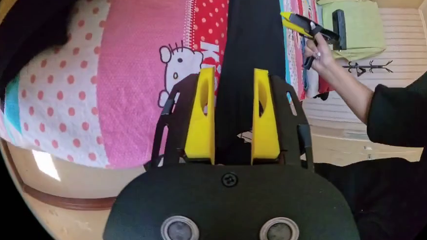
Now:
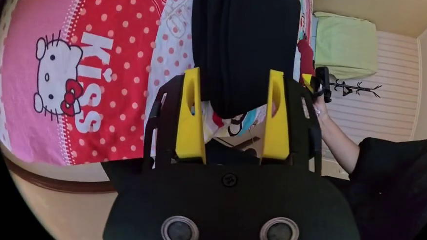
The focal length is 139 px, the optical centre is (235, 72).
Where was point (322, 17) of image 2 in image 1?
[325, 4]
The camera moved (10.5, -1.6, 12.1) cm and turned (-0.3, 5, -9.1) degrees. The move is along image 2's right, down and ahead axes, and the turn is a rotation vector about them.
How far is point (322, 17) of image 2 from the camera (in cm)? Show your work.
Match in image 1: (325, 4)
Lens distortion: too large to triangulate
Depth: about 191.9 cm
